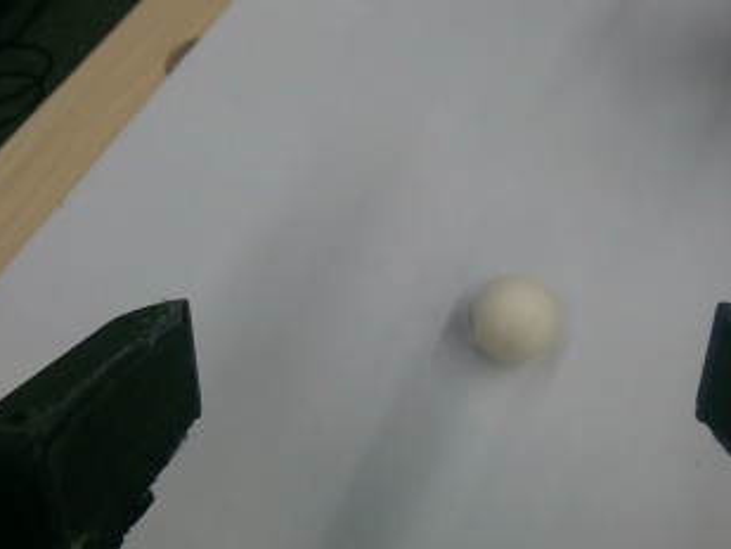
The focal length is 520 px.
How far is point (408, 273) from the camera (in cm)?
28.2
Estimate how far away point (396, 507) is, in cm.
23.2
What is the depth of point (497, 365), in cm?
25.6
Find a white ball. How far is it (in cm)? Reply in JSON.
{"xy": [514, 313], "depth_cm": 22.6}
